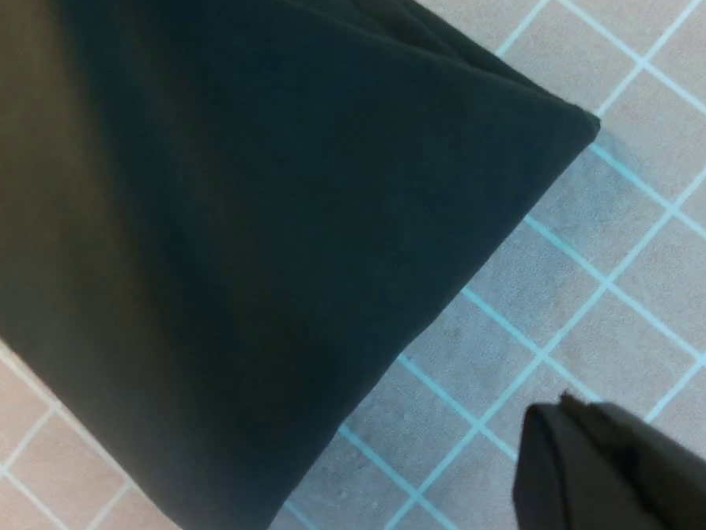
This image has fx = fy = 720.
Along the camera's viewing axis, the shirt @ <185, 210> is 29.3 cm out.
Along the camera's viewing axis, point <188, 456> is 29.5 cm out.
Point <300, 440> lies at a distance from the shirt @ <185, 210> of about 10.6 cm.
